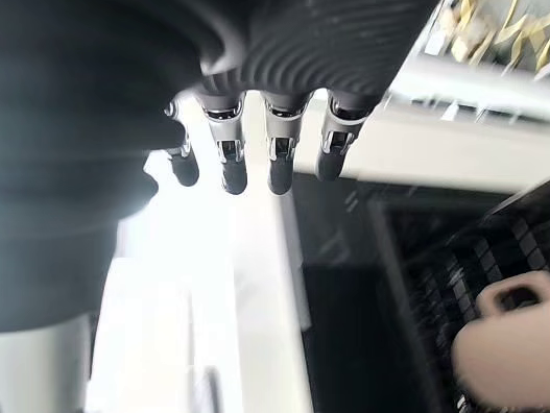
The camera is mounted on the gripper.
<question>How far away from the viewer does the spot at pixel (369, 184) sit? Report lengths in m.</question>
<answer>0.333</answer>
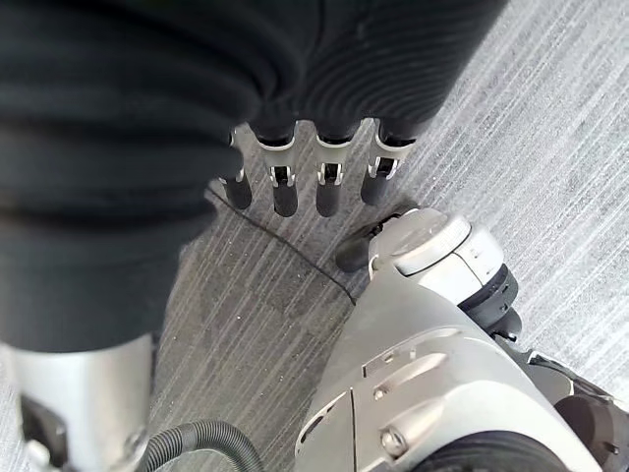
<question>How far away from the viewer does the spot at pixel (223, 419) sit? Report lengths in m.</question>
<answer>0.771</answer>
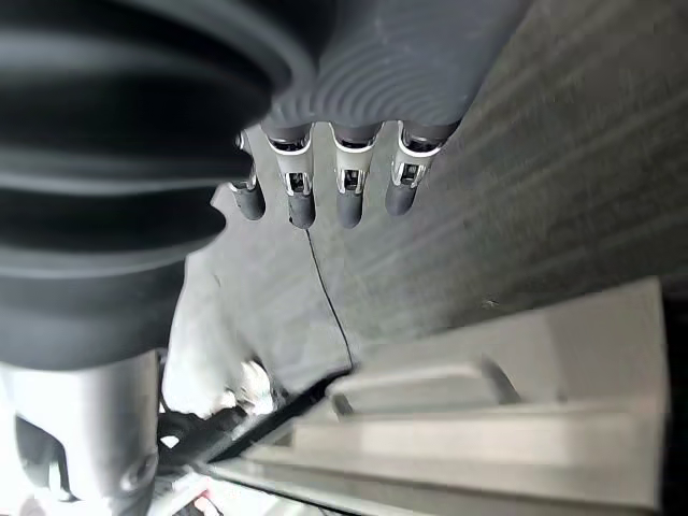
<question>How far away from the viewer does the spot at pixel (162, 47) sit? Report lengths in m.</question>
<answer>0.044</answer>
